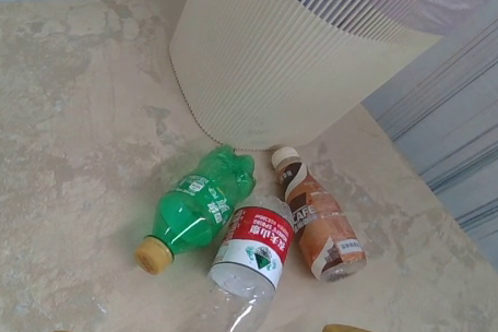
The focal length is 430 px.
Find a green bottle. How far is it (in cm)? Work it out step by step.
Position in the image: (196, 209)
Edge pixels: (173, 189), (217, 233)
Span in pixels = √((217 - 173)² + (233 - 189)²) = 62 px
True span ≈ 5.7 cm
Distance = focal length · true span / span in pixels = 430 · 5.7 / 62 = 39.5 cm
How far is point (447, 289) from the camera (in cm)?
55.8
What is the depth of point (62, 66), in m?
0.474
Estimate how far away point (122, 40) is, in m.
0.535
